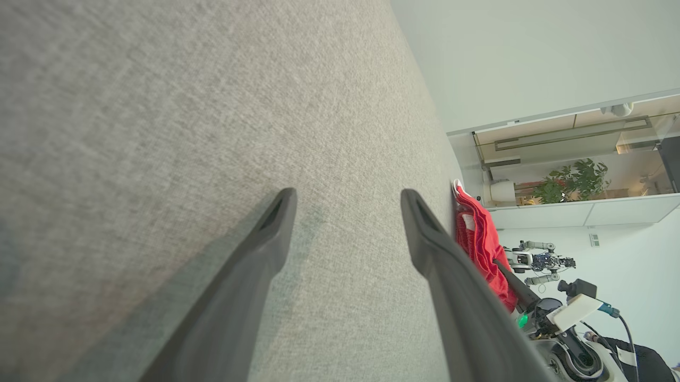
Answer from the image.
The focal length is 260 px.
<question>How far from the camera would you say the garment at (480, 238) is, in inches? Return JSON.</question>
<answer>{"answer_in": 14.7}</answer>
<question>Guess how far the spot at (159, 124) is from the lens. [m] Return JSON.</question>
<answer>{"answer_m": 0.068}</answer>
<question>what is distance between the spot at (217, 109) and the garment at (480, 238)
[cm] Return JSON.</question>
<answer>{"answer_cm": 39.1}</answer>
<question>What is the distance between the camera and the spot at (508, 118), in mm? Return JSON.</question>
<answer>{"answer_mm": 762}</answer>
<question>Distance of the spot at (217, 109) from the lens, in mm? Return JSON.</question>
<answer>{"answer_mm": 81}</answer>
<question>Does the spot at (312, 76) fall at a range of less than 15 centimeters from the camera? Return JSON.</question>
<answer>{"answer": true}</answer>
